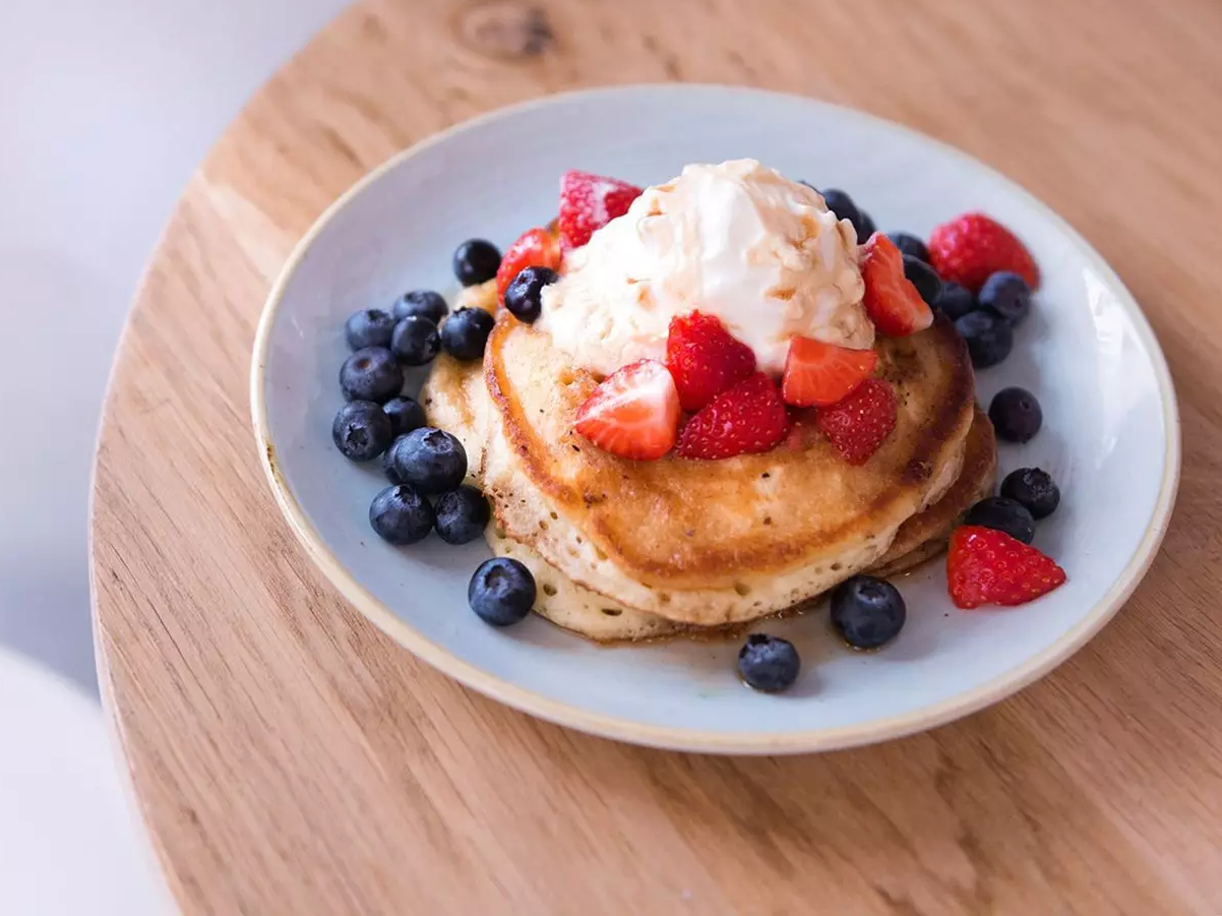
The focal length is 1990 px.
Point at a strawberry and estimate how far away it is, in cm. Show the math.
Location: (996, 568)
Endpoints: (945, 560), (1066, 578)
Apparent span = √((1066 − 945)² + (578 − 560)²) = 122 px
Actual span ≈ 3.3 cm
Distance = focal length × actual span ÷ apparent span = 1990 × 3.3 ÷ 122 = 53.8 cm
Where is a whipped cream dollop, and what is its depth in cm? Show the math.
Location: (710, 269)
Endpoints: (544, 296), (856, 250)
Apparent span = √((856 − 544)² + (296 − 250)²) = 315 px
Actual span ≈ 8.9 cm
Distance = focal length × actual span ÷ apparent span = 1990 × 8.9 ÷ 315 = 56.2 cm
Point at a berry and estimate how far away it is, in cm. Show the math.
Location: (632, 413)
Endpoints: (587, 440), (674, 388)
Apparent span = √((674 − 587)² + (440 − 388)²) = 101 px
Actual span ≈ 2.8 cm
Distance = focal length × actual span ÷ apparent span = 1990 × 2.8 ÷ 101 = 55.2 cm
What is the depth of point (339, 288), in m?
0.616
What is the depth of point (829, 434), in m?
0.550
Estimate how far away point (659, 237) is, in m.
0.563
